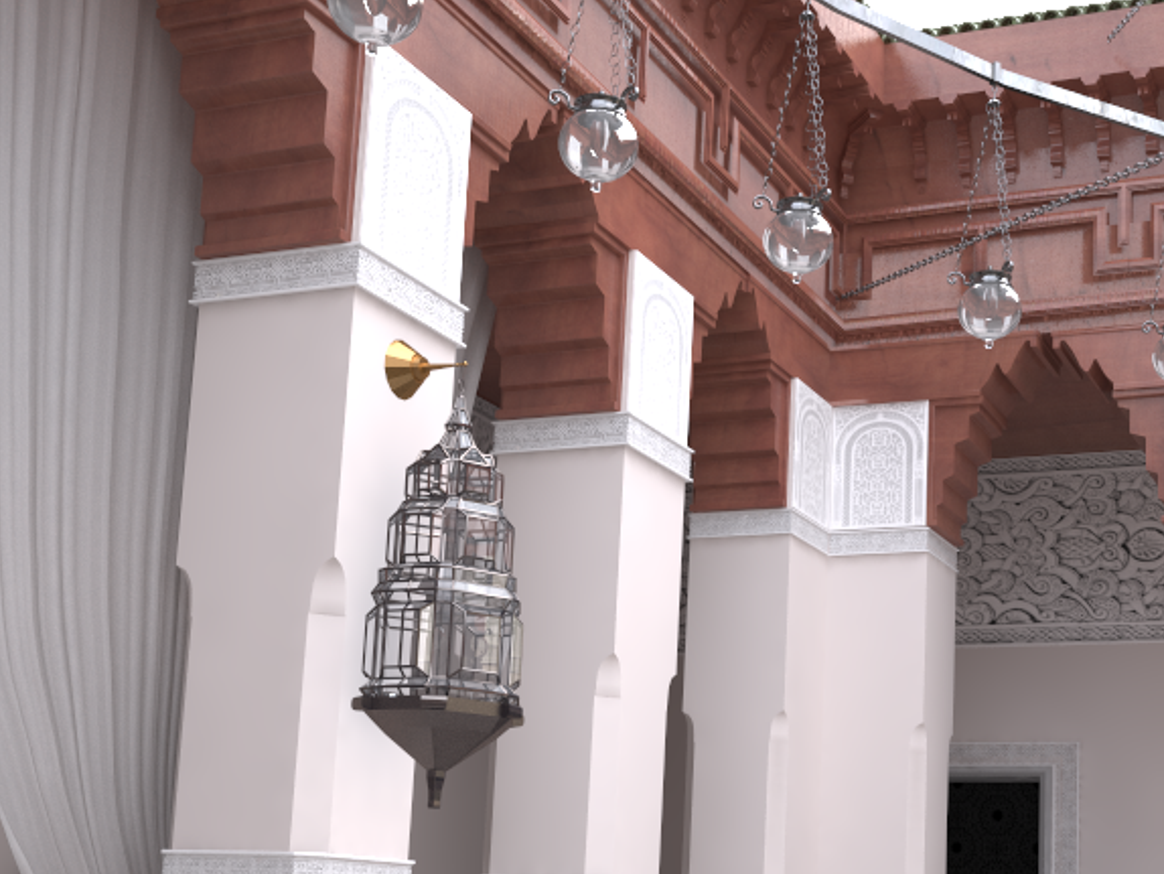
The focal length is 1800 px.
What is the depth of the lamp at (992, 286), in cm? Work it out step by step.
Endpoints: (990, 85), (1012, 330)
Actual size: about 30.7 cm
Size in the image = sqrt((1012 - 990)^2 + (330 - 85)^2) = 246 px
Depth = focal length * actual size / size in the image = 1800 * 30.7 / 246 = 224.6 cm
